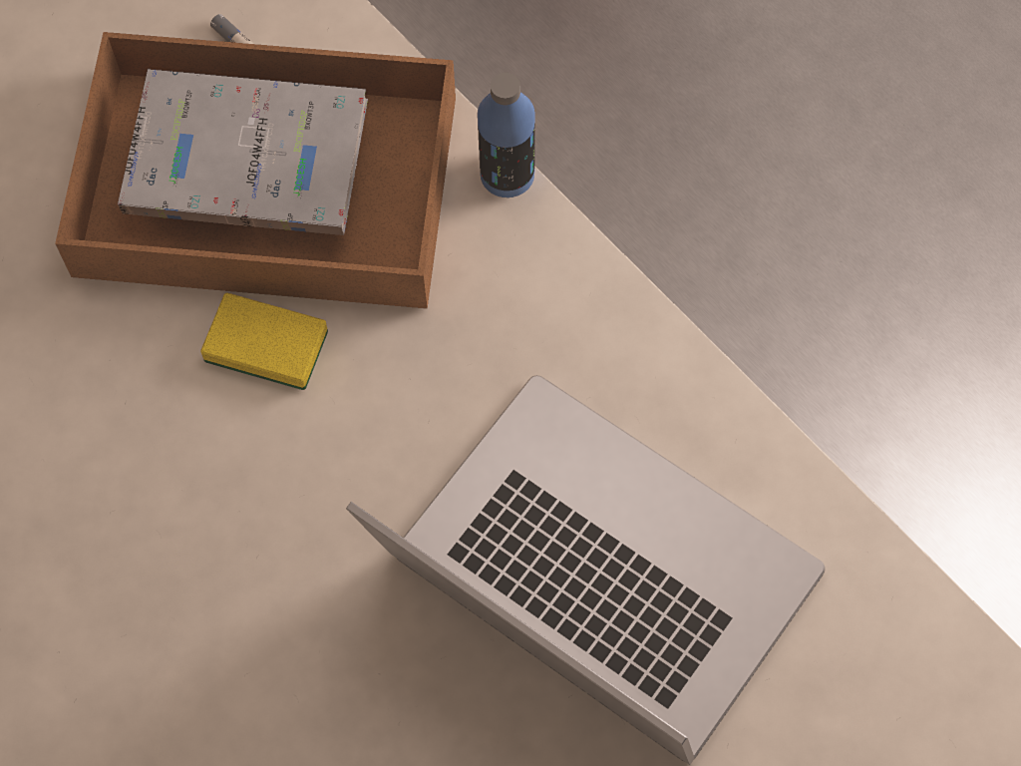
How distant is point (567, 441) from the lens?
6.336 feet

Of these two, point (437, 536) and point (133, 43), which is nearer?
point (437, 536)

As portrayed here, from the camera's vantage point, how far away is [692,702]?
182.0 centimetres

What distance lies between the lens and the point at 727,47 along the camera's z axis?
128.53 inches

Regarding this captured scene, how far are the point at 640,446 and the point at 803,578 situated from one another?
0.209 m

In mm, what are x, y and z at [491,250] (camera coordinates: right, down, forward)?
(-21, -140, 2035)

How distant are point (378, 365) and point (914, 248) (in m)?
1.386

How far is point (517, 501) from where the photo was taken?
1.905m

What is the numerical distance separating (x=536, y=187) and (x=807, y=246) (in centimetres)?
113.4

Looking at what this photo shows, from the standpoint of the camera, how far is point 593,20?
329.0cm

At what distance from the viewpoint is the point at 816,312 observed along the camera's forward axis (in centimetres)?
305.7

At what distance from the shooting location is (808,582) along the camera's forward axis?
186.7 centimetres

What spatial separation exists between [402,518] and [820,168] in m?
1.482

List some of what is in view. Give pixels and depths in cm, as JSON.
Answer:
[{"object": "sponge", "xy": [264, 341], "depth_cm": 196.7}, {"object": "book", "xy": [244, 152], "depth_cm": 200.5}]

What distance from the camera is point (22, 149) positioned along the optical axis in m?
2.093

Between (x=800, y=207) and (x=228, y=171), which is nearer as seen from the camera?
(x=228, y=171)

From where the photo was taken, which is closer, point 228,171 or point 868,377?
point 228,171

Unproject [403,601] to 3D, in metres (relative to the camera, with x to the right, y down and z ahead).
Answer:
(-0.105, 0.214, 1.877)
